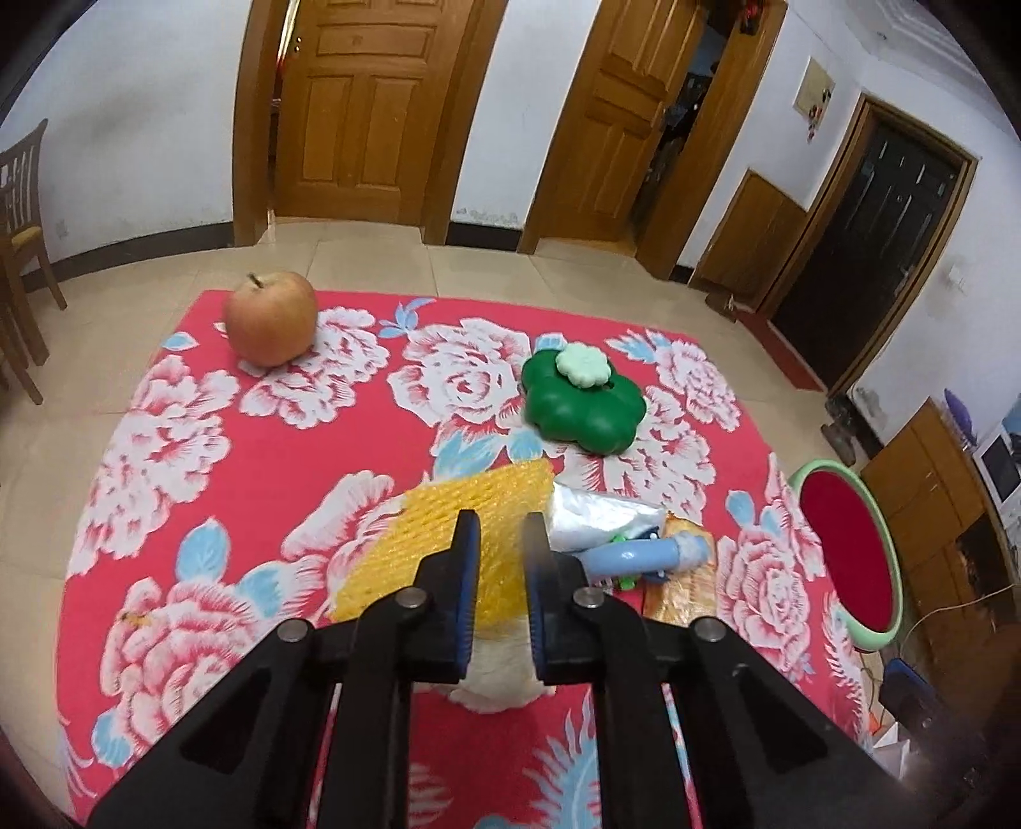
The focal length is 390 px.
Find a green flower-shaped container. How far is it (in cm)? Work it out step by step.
Position in the image: (600, 418)
Edges: (524, 389), (642, 418)
Span in pixels = √((642 − 524)² + (418 − 389)²) = 122 px
True span ≈ 8.7 cm
Depth = focal length × true span ÷ span in pixels = 390 × 8.7 ÷ 122 = 27.8 cm
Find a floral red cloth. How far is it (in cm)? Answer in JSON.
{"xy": [239, 493], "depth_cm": 17.8}
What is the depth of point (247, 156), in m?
1.047
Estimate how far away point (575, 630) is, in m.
0.070
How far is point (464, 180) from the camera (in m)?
1.445
